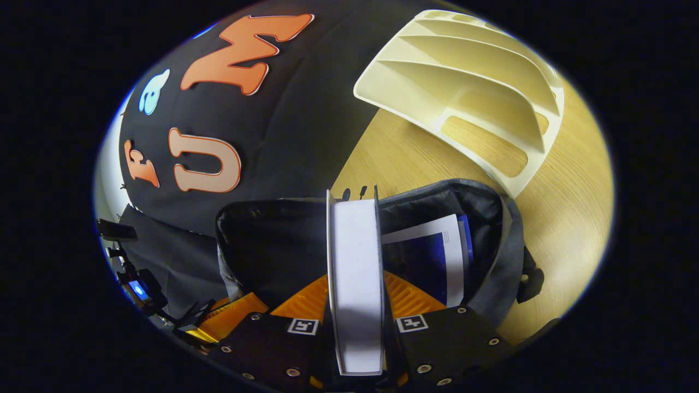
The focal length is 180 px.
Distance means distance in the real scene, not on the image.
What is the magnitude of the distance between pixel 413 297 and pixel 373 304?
0.028 metres

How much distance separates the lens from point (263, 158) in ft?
1.735

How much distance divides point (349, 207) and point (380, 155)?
376 millimetres

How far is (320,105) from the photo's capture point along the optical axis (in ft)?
1.481

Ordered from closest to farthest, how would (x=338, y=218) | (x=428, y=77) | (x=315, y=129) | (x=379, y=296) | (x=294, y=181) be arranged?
1. (x=379, y=296)
2. (x=338, y=218)
3. (x=428, y=77)
4. (x=315, y=129)
5. (x=294, y=181)

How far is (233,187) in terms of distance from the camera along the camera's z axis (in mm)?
569

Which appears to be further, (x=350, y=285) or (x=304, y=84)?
(x=304, y=84)

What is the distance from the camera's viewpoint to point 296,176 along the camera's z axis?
0.636m

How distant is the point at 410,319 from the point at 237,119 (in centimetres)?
59.9

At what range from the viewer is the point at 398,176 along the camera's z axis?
38.5cm

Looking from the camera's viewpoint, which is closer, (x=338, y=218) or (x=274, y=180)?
(x=338, y=218)

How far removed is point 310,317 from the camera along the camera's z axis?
7.8 cm

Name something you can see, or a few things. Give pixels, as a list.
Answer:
- cream bookshelf [463, 71]
- blue book [431, 257]

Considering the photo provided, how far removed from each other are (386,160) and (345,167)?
0.245 metres

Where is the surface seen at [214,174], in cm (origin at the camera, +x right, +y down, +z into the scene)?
(-50.0, -10.9, 49.6)

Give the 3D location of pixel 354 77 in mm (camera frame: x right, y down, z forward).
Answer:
(12, -417, 400)

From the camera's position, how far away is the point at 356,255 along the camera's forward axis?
11.7 centimetres

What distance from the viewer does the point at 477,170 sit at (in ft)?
0.705
